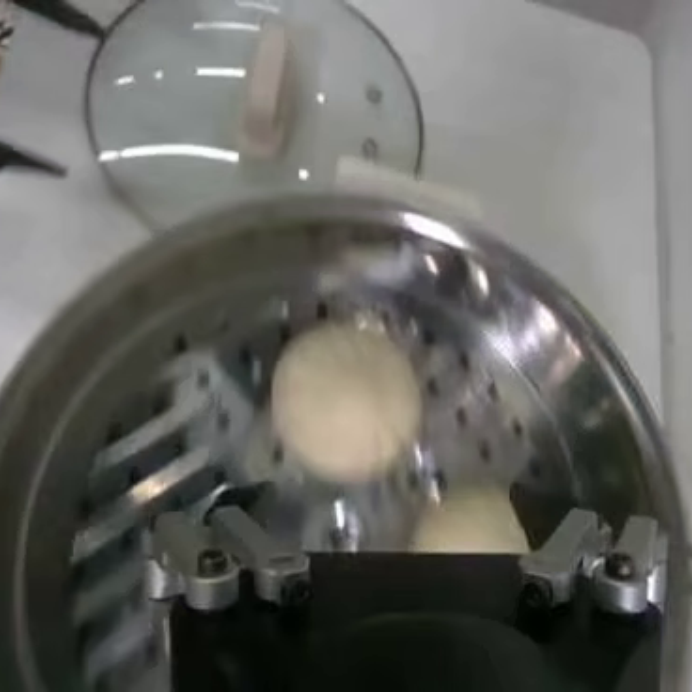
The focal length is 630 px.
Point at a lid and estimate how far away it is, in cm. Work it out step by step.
Position in the image: (198, 53)
Opposite edges: (88, 128), (399, 61)
Size in pixels = √((399 − 88)² + (128 − 61)²) = 318 px
Physical size ≈ 27.2 cm
Distance = focal length × physical size / size in pixels = 630 × 27.2 / 318 = 53.9 cm
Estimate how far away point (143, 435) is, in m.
0.295
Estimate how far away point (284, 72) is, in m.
0.470
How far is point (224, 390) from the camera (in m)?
0.309
